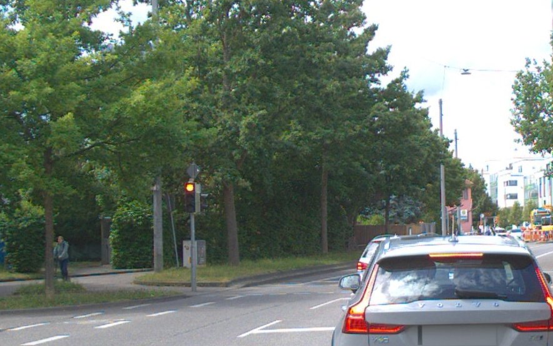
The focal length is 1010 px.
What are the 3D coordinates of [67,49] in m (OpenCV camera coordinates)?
(-4.76, -2.67, 24.14)

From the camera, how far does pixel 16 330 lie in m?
20.1

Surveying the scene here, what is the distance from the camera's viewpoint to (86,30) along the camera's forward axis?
97.1ft

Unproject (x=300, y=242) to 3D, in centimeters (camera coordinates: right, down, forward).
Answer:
(134, 376, 5732)

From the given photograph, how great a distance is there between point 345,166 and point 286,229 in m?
5.52

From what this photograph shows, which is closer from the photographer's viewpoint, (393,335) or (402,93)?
(393,335)

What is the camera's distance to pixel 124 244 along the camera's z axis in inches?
1813

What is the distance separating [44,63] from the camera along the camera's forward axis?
24402 mm

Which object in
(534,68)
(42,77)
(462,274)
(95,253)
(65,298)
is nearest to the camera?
(462,274)

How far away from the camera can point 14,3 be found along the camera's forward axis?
29.1m

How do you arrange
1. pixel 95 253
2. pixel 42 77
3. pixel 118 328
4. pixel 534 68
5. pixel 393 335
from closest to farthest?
pixel 393 335 < pixel 118 328 < pixel 42 77 < pixel 534 68 < pixel 95 253

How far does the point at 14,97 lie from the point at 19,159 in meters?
1.55

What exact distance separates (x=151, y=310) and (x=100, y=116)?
489 cm

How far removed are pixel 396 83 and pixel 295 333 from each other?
36750mm

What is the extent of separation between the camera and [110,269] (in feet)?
153

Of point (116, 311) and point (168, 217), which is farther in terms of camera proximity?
point (168, 217)

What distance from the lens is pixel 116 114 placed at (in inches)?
1015

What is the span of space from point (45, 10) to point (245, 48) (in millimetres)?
14845

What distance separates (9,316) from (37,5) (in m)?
7.04

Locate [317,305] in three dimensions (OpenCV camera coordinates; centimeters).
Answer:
(94, 289, 2310)

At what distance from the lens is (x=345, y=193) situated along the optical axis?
183 ft

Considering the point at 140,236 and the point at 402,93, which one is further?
the point at 402,93

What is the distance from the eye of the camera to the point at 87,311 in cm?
2515
